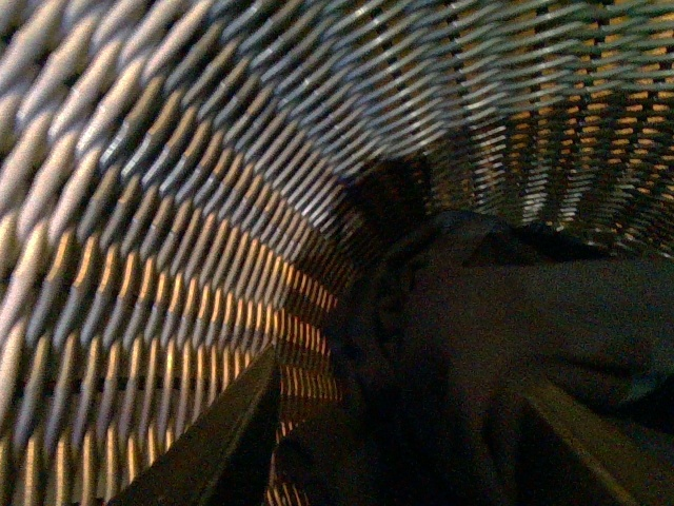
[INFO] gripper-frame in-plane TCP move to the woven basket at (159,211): Left by 3 inches, then up by 0 inches
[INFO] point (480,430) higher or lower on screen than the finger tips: Lower
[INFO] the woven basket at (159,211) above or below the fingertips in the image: Above
